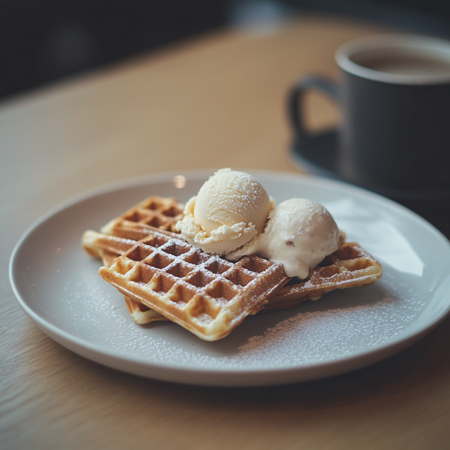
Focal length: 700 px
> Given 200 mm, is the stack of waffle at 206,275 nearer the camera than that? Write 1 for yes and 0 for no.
0
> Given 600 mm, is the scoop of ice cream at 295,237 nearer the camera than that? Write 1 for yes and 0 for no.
1
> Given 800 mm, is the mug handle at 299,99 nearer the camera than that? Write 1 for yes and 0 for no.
1
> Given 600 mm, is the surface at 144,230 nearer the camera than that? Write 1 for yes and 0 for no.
1
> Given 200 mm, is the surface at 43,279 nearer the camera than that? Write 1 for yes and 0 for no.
0
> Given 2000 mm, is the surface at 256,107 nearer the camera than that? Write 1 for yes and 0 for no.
1
